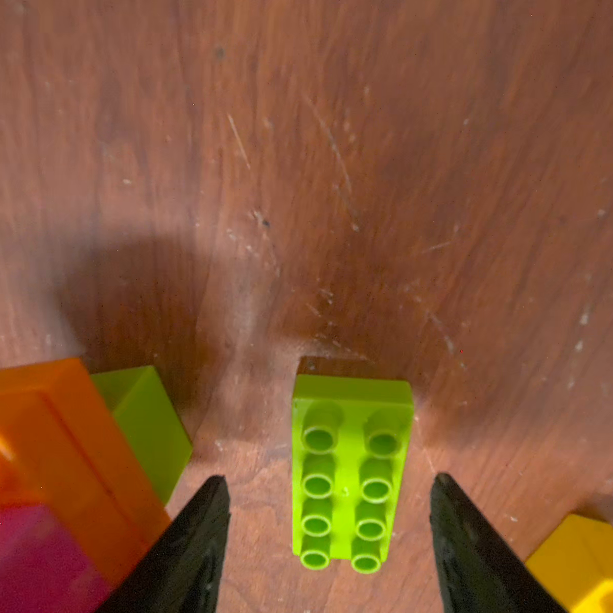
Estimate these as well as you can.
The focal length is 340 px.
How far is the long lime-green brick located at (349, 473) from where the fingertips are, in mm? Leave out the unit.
7
